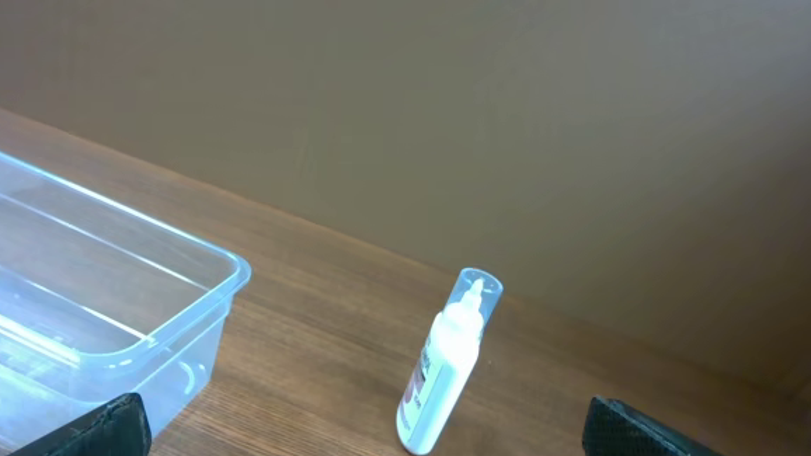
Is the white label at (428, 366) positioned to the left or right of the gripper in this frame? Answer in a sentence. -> With respect to the fingers, the white label at (428, 366) is located on the right.
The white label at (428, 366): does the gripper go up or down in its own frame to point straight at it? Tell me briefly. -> Move down.
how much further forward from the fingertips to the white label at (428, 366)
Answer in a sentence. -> Projected onto the approach axis, the distance from the fingertips to the white label at (428, 366) comes to 179 millimetres.
